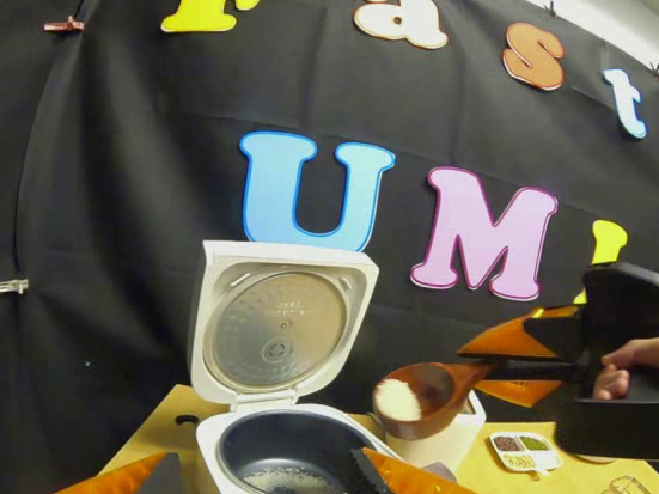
(1) Distance of the open rice cooker seen at column 288, row 467 from camera < 700 millimeters? Answer yes or no.
Solution: Yes.
(2) distance from the point at column 511, row 486 to the open rice cooker seen at column 288, row 467? [mm]
Solution: 424
(3) Camera distance of the point at column 504, row 199? [mm]
Solution: 832
(4) quick q: the point at column 212, row 163 under 1000 millimeters from the cam? Answer yes or no.
Solution: Yes.
